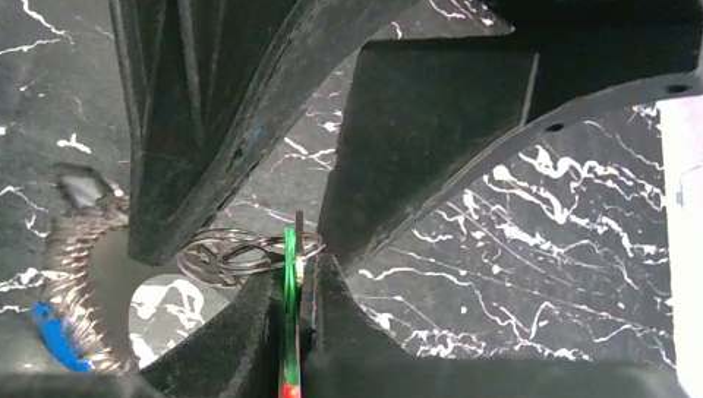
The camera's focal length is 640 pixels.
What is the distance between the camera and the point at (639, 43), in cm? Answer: Depth: 15.2 centimetres.
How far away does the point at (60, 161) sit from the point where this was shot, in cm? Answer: Its depth is about 31.0 centimetres.
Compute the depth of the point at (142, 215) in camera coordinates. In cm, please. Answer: The point at (142, 215) sits about 14.2 centimetres away.
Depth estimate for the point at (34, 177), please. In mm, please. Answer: Its depth is about 301 millimetres.
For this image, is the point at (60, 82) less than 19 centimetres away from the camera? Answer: no
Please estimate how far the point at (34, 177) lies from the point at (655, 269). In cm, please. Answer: That's roughly 55.5 centimetres.
